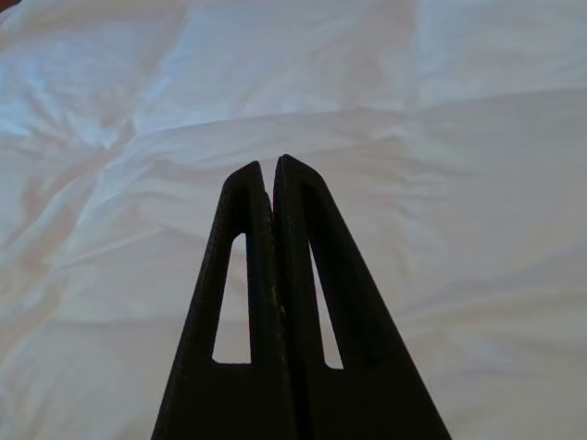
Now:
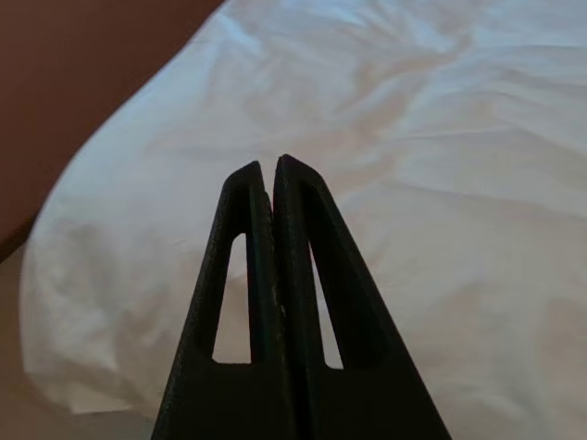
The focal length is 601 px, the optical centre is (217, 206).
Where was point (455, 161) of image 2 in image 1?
[112, 283]
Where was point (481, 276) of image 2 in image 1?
[134, 420]
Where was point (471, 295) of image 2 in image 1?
out of view
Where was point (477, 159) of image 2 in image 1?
[131, 275]
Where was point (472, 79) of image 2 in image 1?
[131, 176]
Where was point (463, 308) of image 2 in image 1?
out of view
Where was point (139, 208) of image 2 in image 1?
out of view
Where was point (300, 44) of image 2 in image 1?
out of view
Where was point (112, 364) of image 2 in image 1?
out of view
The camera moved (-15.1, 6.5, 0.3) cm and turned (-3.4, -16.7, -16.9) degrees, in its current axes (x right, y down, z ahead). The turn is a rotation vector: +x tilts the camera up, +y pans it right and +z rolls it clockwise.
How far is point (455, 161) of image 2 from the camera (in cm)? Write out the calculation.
Match in image 1: (112, 283)
Lens distortion: small
Corrected for the turn = (112, 283) rotated by (3.4, 16.7, 16.9) degrees = (274, 239)
Shift in x = 274 - 455 = -181 px
Pixels from centre = 274 - 217 = 57 px
Depth = (focal length * move right - pixels from centre * move ahead) / shift = (601 * (-15.1) - 57 * 0.3) / (-181) = (-9075.1 - 17.1) / (-181) = -9092.2 / (-181) = 50.2 cm
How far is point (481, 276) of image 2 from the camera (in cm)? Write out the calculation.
Match in image 1: (134, 420)
Lens distortion: small
Corrected for the turn = (134, 420) rotated by (3.4, 16.7, 16.9) degrees = (256, 372)
Shift in x = 256 - 481 = -225 px
Pixels from centre = 256 - 217 = 39 px
Depth = (focal length * move right - pixels from centre * move ahead) / shift = (601 * (-15.1) - 39 * 0.3) / (-225) = (-9075.1 - 11.7) / (-225) = -9086.8 / (-225) = 40.4 cm
